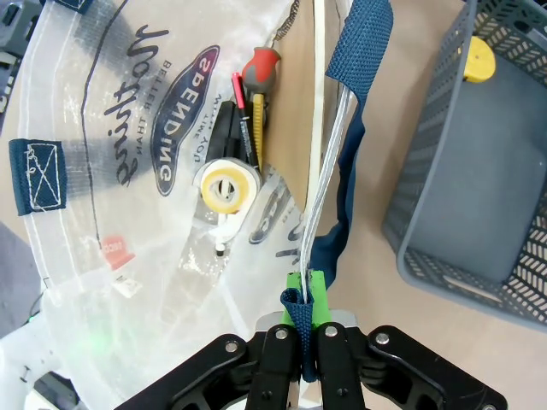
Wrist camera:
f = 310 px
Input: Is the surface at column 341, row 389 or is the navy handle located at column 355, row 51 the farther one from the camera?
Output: The navy handle located at column 355, row 51
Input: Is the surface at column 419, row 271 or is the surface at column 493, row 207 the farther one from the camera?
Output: The surface at column 493, row 207
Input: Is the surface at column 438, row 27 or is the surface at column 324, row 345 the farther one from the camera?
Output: The surface at column 438, row 27
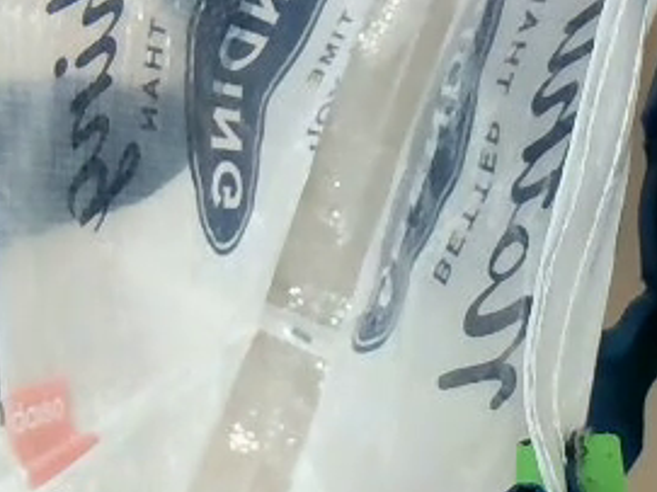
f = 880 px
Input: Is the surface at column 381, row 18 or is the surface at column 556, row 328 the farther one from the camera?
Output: The surface at column 381, row 18
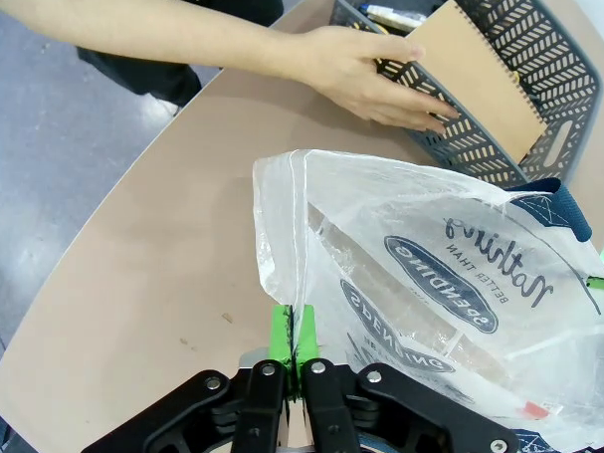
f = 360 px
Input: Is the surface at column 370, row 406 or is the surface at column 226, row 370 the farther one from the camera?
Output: The surface at column 226, row 370
